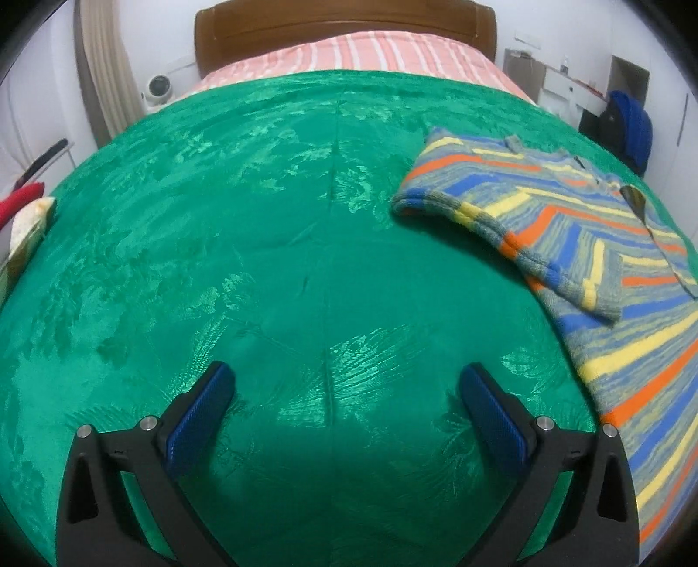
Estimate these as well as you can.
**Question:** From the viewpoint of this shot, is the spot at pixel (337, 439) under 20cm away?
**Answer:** yes

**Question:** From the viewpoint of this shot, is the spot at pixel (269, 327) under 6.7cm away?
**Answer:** no

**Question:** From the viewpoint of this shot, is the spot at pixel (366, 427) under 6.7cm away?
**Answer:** no

